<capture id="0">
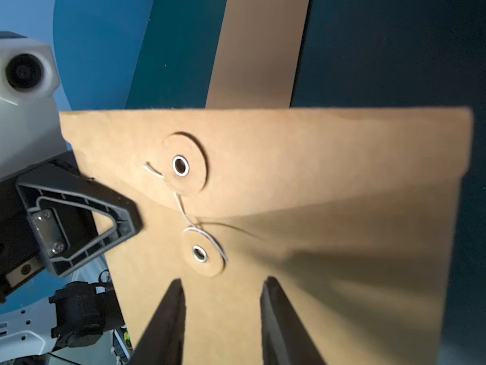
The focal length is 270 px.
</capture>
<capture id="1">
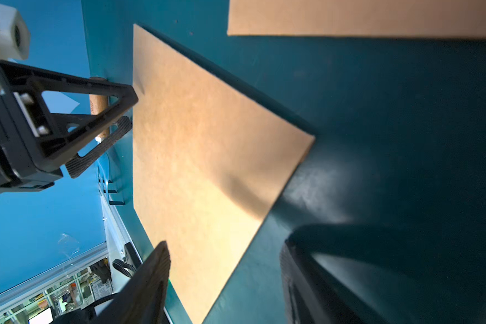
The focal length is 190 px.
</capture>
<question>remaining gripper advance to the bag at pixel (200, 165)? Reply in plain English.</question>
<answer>About 53 millimeters, forward only.</answer>
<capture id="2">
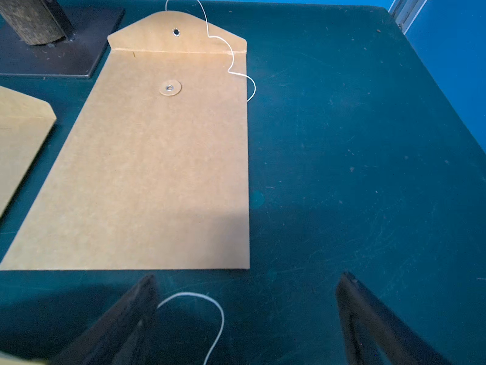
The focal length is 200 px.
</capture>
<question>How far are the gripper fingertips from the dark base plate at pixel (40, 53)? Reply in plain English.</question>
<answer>That's about 344 millimeters.</answer>
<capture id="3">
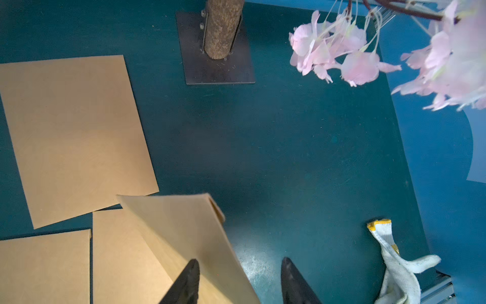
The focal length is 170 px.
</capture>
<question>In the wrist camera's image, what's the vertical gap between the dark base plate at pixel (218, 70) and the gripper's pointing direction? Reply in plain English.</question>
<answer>Offset is 92 millimeters up.</answer>
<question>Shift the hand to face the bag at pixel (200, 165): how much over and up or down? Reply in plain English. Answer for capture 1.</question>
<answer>That's 17 millimeters to the left and 17 millimeters up.</answer>
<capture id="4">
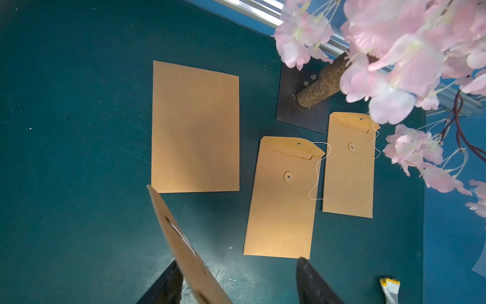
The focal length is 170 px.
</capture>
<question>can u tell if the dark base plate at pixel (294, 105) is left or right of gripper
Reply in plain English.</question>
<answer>The answer is right.</answer>
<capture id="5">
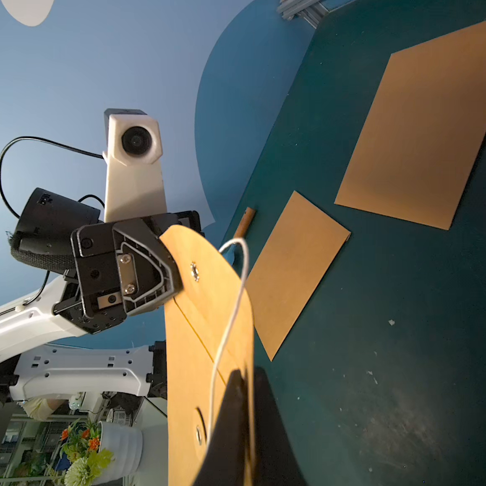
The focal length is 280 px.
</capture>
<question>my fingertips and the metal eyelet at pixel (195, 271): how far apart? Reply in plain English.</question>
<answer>Around 70 millimeters to the metal eyelet at pixel (195, 271).</answer>
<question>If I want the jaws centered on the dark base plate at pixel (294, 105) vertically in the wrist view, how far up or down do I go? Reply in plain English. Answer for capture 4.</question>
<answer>Should be 23 millimeters up.</answer>
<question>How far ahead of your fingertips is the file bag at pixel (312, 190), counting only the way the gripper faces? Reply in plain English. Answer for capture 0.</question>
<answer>Something like 6 millimeters.</answer>
